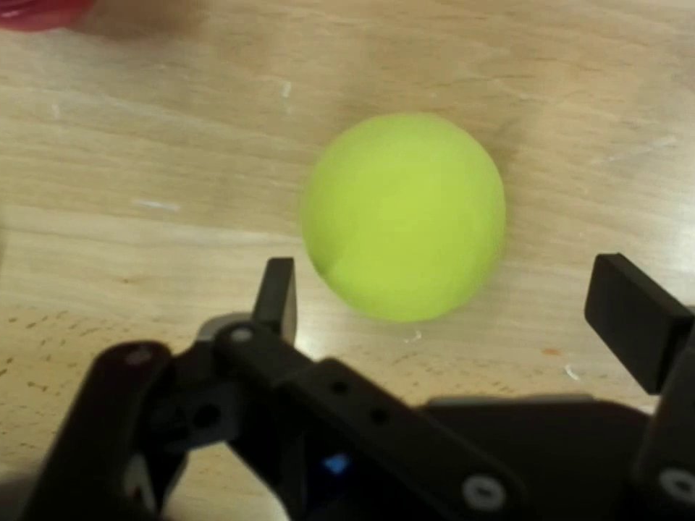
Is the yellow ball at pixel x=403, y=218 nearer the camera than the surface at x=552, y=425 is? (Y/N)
N
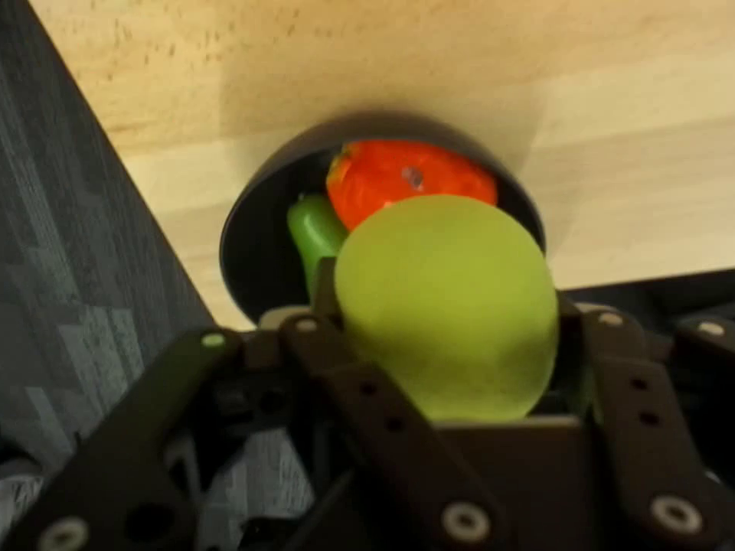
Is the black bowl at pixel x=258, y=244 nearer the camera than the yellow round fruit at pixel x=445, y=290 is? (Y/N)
N
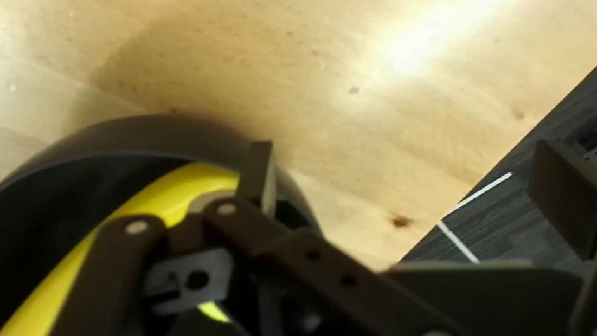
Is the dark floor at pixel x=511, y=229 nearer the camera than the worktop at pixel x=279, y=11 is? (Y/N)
N
